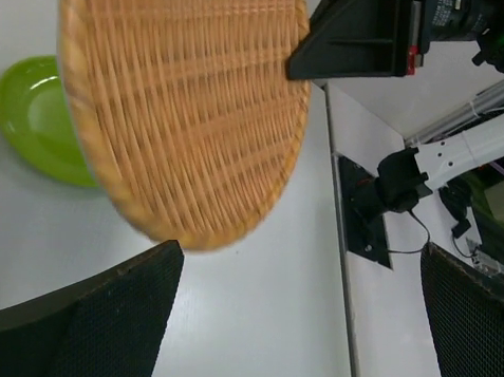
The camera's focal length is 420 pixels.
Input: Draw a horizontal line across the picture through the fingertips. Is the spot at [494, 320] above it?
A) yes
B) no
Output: B)
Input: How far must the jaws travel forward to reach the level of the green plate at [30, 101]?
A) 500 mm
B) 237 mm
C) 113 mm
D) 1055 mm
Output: B)
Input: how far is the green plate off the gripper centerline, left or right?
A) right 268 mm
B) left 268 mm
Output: B)
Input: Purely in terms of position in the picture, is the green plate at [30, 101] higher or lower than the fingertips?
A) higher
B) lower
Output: A)
